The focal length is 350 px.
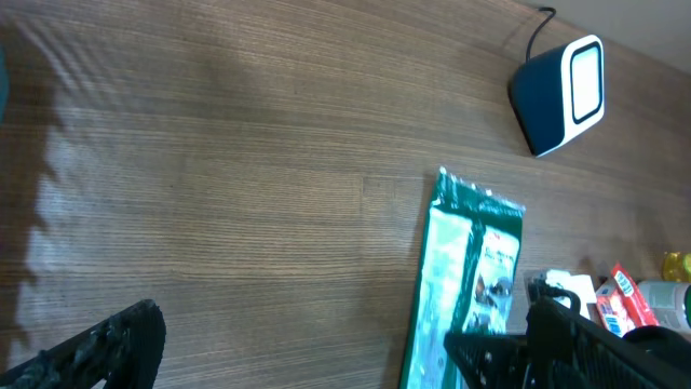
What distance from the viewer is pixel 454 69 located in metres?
0.420

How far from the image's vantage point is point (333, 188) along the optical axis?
33.6cm

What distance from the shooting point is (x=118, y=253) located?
0.260 meters

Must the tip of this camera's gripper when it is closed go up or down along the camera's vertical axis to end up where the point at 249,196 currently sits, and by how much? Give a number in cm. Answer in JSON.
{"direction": "up", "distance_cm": 3.3}

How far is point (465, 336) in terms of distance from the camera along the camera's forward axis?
334mm

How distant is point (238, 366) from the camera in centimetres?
28.1

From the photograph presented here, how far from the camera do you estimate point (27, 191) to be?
0.244m

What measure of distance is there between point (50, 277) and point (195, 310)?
0.100 m

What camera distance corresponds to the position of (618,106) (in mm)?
549

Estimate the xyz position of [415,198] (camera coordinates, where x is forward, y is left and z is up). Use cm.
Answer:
(37.3, -7.3, -0.3)

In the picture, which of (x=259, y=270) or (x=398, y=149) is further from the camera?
(x=398, y=149)

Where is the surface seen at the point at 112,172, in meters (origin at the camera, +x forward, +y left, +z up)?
(0.266, 0.178, 0.018)

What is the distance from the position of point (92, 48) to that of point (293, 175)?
0.187 metres

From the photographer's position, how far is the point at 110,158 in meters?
0.267

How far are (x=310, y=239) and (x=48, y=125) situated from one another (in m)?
0.217

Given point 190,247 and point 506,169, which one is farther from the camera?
point 506,169

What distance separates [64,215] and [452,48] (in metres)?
0.423

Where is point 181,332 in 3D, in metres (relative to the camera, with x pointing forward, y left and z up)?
(0.269, 0.127, -0.105)

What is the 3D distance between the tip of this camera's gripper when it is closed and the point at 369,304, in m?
0.250

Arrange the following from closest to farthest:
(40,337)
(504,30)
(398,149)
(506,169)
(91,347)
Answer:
1. (91,347)
2. (40,337)
3. (398,149)
4. (506,169)
5. (504,30)

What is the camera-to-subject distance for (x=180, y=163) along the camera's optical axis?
0.938ft

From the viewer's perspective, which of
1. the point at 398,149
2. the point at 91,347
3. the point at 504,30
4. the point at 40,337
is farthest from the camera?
the point at 504,30

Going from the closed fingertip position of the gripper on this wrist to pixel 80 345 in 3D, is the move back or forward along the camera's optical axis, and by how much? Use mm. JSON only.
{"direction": "back", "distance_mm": 26}

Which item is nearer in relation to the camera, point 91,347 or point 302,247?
point 91,347

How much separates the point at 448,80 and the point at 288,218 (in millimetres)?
254

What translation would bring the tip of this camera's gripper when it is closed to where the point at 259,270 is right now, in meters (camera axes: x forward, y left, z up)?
(0.203, 0.073, -0.030)

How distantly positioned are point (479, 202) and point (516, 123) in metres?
0.131
